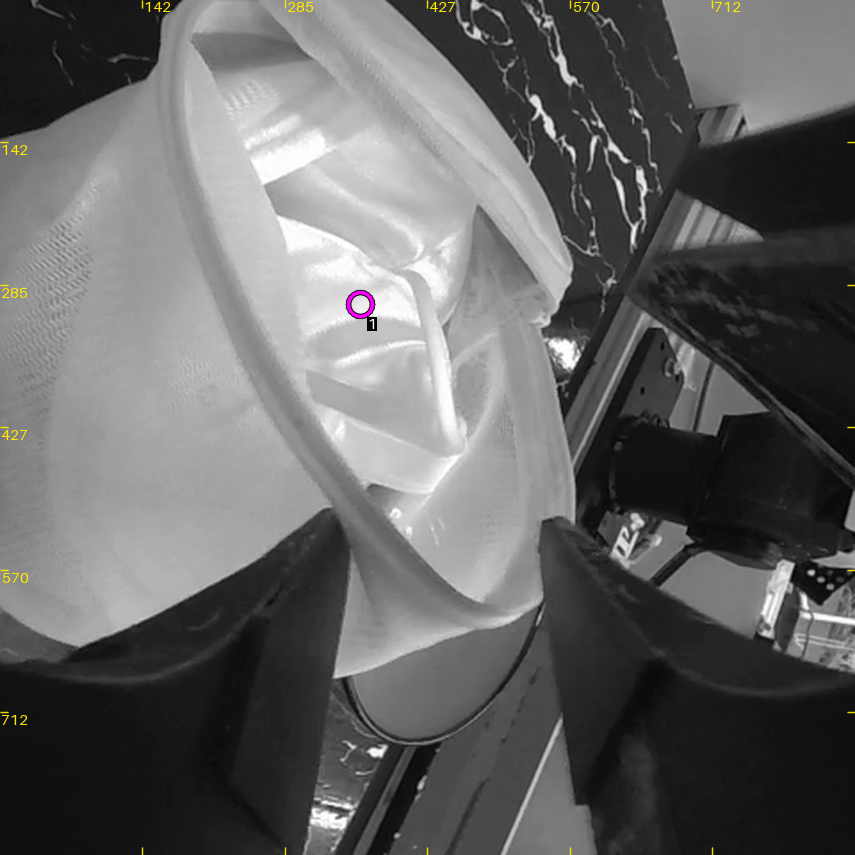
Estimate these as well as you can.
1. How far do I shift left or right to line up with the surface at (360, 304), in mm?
left by 25
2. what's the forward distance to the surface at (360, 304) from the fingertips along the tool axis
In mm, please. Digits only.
78
